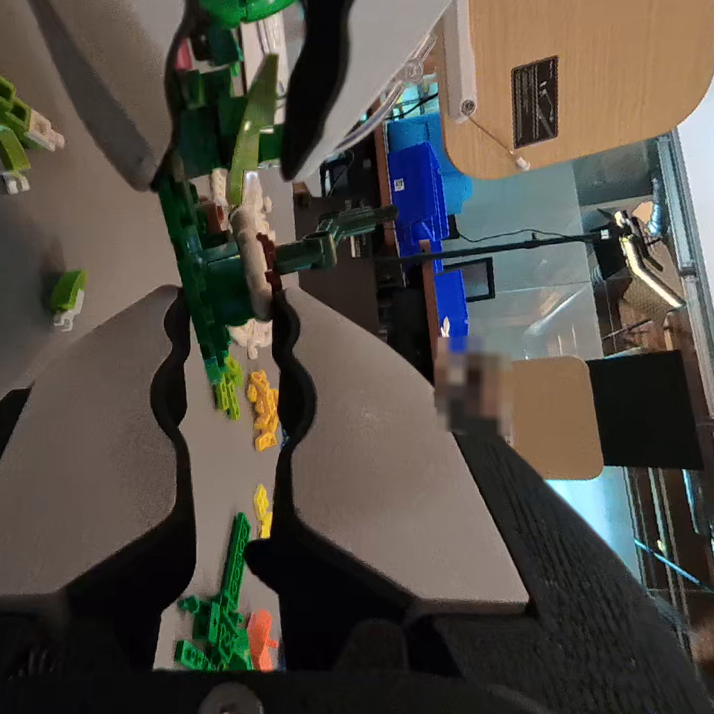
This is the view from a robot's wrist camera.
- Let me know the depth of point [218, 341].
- Estimated at 0.130 metres.
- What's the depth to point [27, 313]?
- Around 0.153 metres.
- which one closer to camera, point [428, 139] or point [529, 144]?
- Point [529, 144].
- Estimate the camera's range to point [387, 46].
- I'd estimate 0.104 metres.
